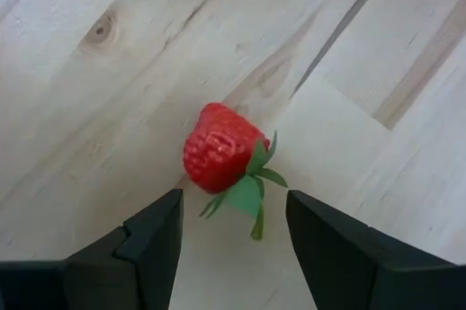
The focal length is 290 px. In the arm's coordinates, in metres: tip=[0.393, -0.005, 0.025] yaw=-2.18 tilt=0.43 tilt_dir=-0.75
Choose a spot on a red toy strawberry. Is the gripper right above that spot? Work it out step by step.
Red toy strawberry: pixel (223, 157)
Spot straight below the gripper: (230, 198)
Offset right in the picture ≈ -0.006 m
Offset up in the picture ≈ 0.016 m
Picture right, in the arm's axes = (cos(yaw), sin(yaw)) = (cos(-2.18), sin(-2.18)) = (-0.572, -0.820)
Picture up, in the arm's axes = (-sin(yaw), cos(yaw)) = (0.820, -0.572)
Move = offset right × picture right + offset up × picture up = -0.006 × (-0.572, -0.820) + 0.016 × (0.820, -0.572) = (0.017, -0.004) m
New position = tip + move = (0.393, -0.005) + (0.017, -0.004) = (0.410, -0.009) m
Distance to move = √(0.017² + (-0.004)²) = 0.017 m
Lined up (within 0.02 m)? 0.017 < 0.02, so yes
